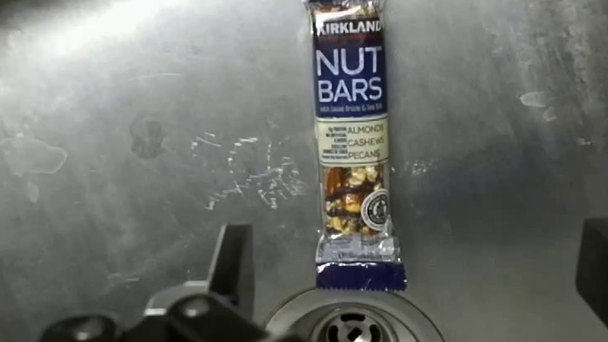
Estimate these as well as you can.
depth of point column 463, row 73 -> Around 11.7 inches.
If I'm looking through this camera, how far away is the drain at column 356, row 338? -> It's roughly 14.2 inches from the lens.
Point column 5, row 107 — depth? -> Roughly 12.7 inches from the viewpoint.
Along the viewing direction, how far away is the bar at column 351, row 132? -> That's 11.4 inches.
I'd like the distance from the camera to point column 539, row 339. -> The depth is 12.7 inches.
